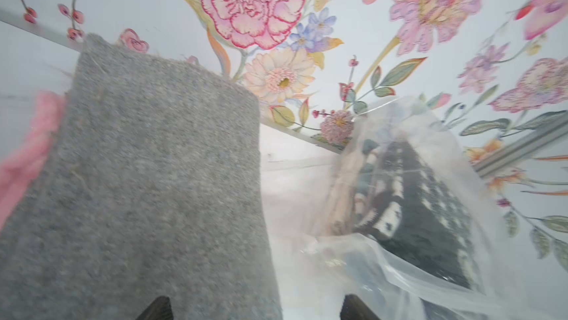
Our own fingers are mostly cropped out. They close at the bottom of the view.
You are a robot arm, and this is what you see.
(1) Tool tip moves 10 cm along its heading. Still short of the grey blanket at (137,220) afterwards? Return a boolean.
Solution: False
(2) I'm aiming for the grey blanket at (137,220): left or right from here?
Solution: The grey blanket at (137,220)? left.
